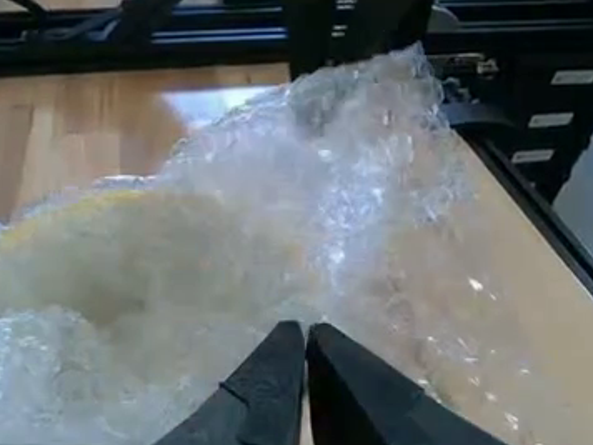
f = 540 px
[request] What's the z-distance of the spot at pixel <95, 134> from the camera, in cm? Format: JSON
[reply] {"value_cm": 35.2}
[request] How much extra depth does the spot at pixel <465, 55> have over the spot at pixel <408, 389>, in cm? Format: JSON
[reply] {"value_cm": 36.1}
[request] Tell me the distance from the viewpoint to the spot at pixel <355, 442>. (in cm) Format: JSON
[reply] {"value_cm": 7.1}
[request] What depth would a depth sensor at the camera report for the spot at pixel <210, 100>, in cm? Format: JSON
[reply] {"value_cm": 38.9}
